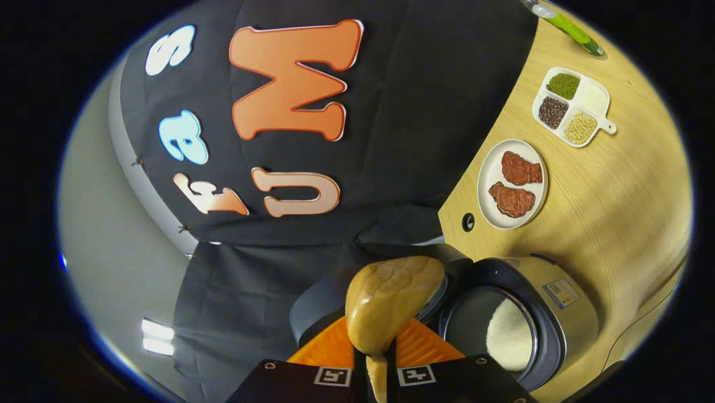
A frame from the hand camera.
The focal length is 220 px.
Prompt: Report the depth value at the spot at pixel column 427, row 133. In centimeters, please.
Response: Around 53.2 cm.

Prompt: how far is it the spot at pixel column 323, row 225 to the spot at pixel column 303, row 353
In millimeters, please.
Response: Around 814 mm.

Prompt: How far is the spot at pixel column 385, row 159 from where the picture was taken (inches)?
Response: Around 23.9 in.

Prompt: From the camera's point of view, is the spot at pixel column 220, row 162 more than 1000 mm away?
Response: No.

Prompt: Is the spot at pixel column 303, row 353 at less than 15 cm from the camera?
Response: Yes.

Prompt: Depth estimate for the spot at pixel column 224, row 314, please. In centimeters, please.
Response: Around 85.3 cm.

